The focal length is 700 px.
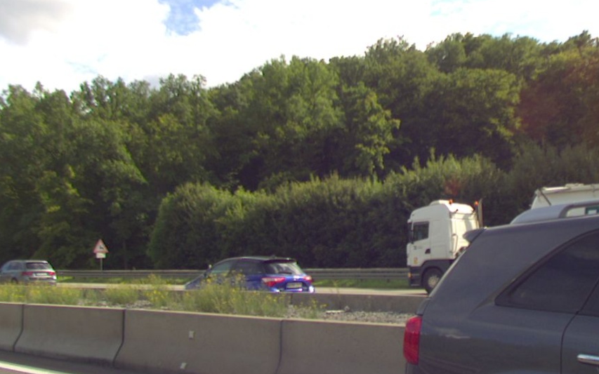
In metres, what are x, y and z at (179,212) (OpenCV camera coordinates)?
(-10.37, 2.32, 62.30)

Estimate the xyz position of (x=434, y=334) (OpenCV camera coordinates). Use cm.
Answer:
(65, 69, 328)

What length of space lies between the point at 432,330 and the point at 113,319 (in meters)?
8.51

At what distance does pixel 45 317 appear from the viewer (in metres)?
12.6

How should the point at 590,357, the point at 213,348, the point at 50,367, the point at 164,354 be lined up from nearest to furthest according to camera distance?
the point at 590,357, the point at 213,348, the point at 164,354, the point at 50,367

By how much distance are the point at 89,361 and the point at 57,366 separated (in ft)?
2.04

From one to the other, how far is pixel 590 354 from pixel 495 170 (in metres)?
42.1

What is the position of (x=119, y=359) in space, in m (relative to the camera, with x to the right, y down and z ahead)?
(-2.65, 2.50, 10.44)

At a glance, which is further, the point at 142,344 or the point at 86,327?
the point at 86,327

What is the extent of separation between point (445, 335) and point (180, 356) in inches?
272

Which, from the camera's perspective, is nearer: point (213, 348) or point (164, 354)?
point (213, 348)

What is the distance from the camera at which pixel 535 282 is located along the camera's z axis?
118 inches

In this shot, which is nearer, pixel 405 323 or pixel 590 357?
pixel 590 357

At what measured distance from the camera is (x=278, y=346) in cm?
824

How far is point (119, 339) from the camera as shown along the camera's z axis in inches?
423

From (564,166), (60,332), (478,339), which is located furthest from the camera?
(564,166)

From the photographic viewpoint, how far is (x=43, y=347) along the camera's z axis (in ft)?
40.2

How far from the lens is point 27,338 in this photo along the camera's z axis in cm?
1286

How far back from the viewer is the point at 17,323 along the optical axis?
13.2 metres

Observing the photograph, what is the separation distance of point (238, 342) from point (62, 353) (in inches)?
172

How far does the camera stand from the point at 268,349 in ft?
27.2

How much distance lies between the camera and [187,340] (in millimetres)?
9463

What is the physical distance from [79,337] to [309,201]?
4066 centimetres
